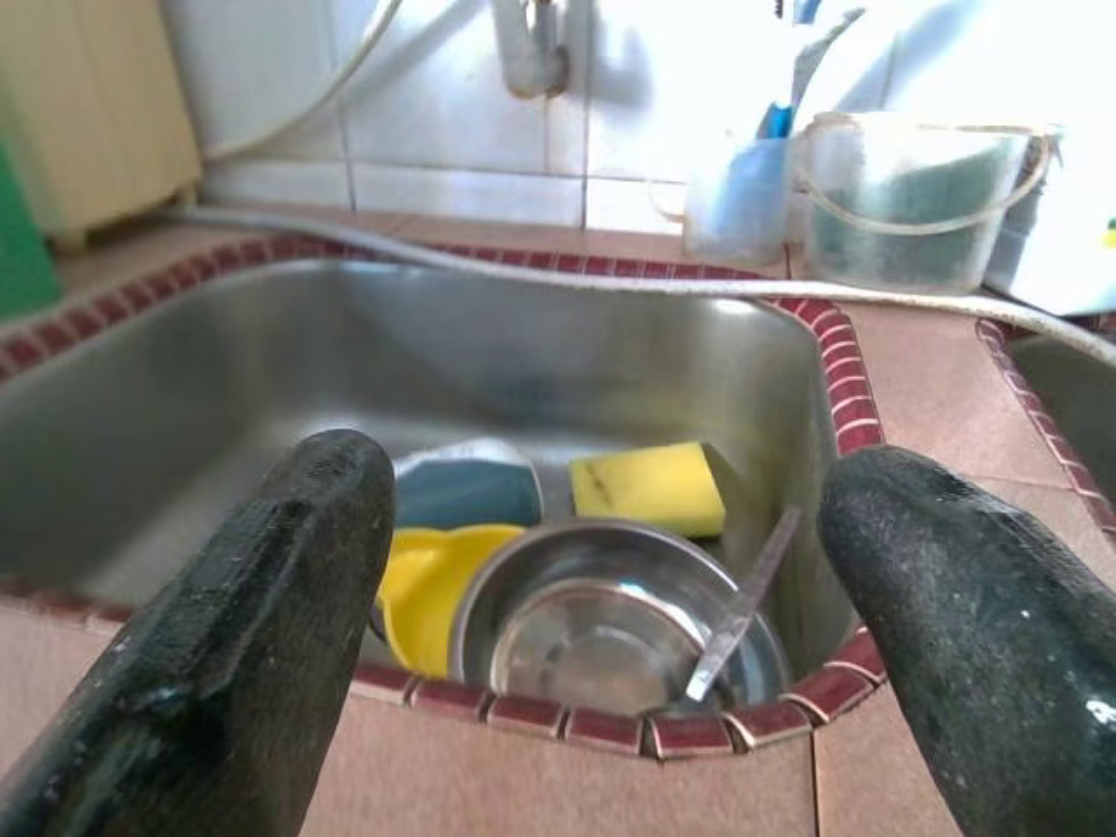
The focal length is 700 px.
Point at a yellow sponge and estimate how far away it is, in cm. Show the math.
Location: (649, 490)
Edges: (575, 505), (719, 487)
Span in the image = √((719 − 575)² + (505 − 487)²) = 145 px
True span ≈ 9.1 cm
Depth = focal length × true span / span in the image = 700 × 9.1 / 145 = 43.9 cm
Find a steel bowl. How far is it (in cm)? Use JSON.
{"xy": [611, 630], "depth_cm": 32.8}
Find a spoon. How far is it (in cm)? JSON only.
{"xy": [741, 602], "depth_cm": 31.7}
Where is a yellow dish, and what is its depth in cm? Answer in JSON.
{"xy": [428, 585], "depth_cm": 35.8}
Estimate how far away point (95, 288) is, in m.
0.401
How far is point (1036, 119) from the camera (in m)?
0.371
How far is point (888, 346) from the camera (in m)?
0.347
